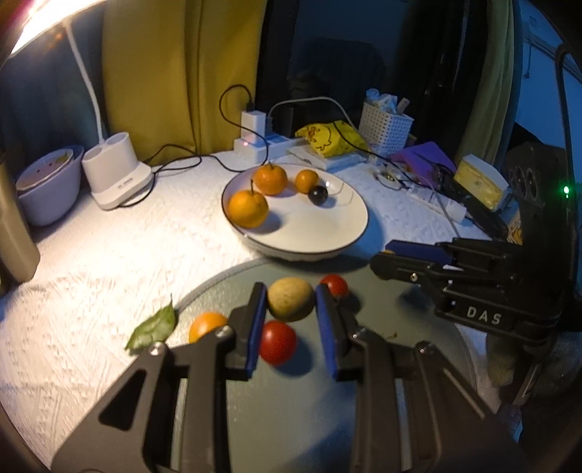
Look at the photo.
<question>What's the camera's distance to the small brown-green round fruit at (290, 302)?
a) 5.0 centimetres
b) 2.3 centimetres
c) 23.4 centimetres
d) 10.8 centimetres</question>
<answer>d) 10.8 centimetres</answer>
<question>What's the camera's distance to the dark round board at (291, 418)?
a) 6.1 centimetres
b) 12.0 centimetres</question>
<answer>b) 12.0 centimetres</answer>
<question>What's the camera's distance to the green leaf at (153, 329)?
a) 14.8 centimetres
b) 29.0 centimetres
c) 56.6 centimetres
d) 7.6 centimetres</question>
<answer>a) 14.8 centimetres</answer>
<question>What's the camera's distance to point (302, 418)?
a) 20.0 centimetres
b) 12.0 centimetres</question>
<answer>b) 12.0 centimetres</answer>
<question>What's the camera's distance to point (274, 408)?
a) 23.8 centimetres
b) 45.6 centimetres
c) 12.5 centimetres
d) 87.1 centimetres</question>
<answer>c) 12.5 centimetres</answer>
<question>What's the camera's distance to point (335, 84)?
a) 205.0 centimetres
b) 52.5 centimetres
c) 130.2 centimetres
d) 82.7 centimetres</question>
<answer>b) 52.5 centimetres</answer>
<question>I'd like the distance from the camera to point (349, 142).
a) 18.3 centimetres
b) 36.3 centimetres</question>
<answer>b) 36.3 centimetres</answer>
